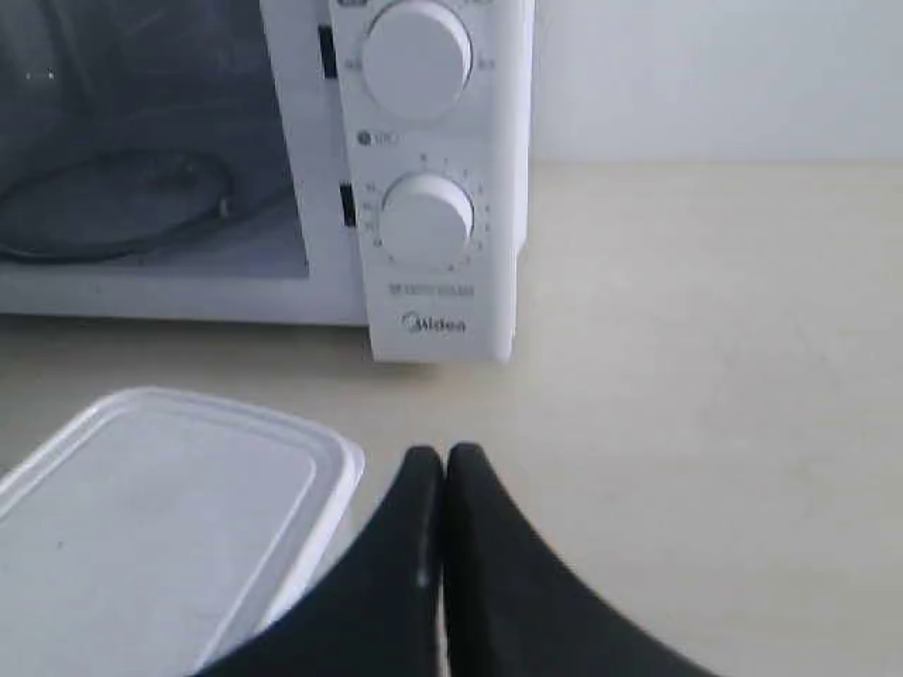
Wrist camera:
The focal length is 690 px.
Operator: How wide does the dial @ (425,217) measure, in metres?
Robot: For the dial @ (425,217), the width is 0.04 metres.
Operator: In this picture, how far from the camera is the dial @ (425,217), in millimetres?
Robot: Along the camera's viewing axis, the dial @ (425,217) is 332 millimetres out.
